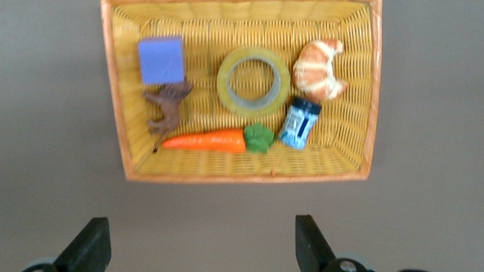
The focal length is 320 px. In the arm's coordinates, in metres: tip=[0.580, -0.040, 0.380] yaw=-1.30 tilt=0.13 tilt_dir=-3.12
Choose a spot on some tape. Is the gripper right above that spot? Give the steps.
Tape: at (263, 106)
Where the gripper would land: (222, 92)
Gap right in the picture: about 0.064 m
Gap up in the picture: about -0.023 m
Picture right, in the arm's axes = (cos(yaw), sin(yaw)) = (cos(-1.30), sin(-1.30)) = (0.267, -0.964)
Picture up, in the arm's axes = (-sin(yaw), cos(yaw)) = (0.964, 0.267)
Move = gap right * picture right + gap up * picture up = 0.064 * (0.267, -0.964) + (-0.023) * (0.964, 0.267) = (-0.005, -0.068) m
Target = tip + move = (0.580, -0.040) + (-0.005, -0.068) = (0.575, -0.108) m
Length of the move = sqrt((-0.005)^2 + (-0.068)^2) = 0.068 m
Lined up (within 0.02 m)? 0.068 >= 0.02, so no
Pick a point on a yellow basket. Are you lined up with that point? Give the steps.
Yellow basket: at (280, 22)
Where the gripper would land: (222, 92)
Gap right in the picture: about 0.091 m
Gap up in the picture: about 0.103 m
Picture right, in the arm's axes = (cos(yaw), sin(yaw)) = (cos(-1.30), sin(-1.30)) = (0.267, -0.964)
Picture up, in the arm's axes = (-sin(yaw), cos(yaw)) = (0.964, 0.267)
Move = gap right * picture right + gap up * picture up = 0.091 * (0.267, -0.964) + 0.103 * (0.964, 0.267) = (0.124, -0.060) m
Target = tip + move = (0.580, -0.040) + (0.124, -0.060) = (0.704, -0.100) m
Length of the move = sqrt(0.124^2 + (-0.060)^2) = 0.138 m
Lined up (within 0.02 m)? 0.138 >= 0.02, so no
